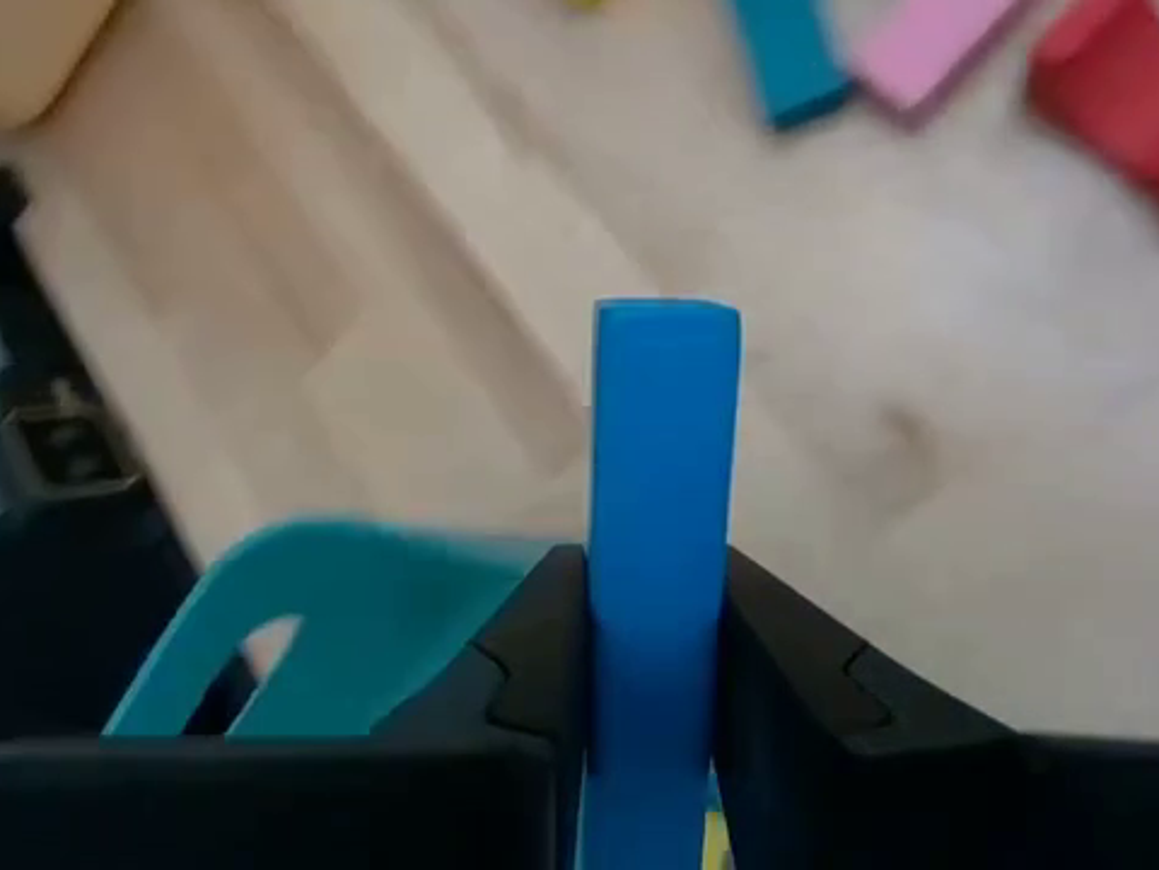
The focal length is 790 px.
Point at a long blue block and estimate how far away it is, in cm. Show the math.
Pixel: (800, 76)
Edge pixels: (752, 67), (828, 42)
Apparent size = √((828 - 752)² + (67 - 42)²) = 80 px
Real size ≈ 2.2 cm
Distance from the camera = focal length · real size / apparent size = 790 · 2.2 / 80 = 21.7 cm
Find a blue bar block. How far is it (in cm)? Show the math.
Pixel: (667, 341)
Edge pixels: (591, 583), (724, 588)
Apparent size = √((724 - 591)² + (588 - 583)²) = 133 px
Real size ≈ 1.4 cm
Distance from the camera = focal length · real size / apparent size = 790 · 1.4 / 133 = 8.3 cm
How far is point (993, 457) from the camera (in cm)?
21.7
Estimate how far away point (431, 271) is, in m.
0.293
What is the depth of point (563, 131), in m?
0.270
